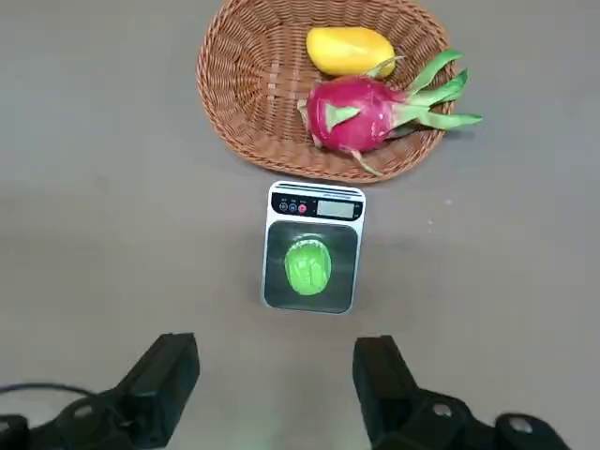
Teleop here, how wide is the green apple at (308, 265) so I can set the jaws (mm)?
Looks like 65 millimetres.
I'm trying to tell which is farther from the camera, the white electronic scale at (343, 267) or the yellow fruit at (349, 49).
The white electronic scale.
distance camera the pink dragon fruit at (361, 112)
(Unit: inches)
Roughly 16.9 inches.
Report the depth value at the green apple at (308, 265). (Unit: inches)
It's 19.4 inches away.
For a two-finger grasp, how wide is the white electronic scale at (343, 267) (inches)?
Something like 5.7 inches.
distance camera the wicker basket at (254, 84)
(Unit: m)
The depth is 0.537 metres.
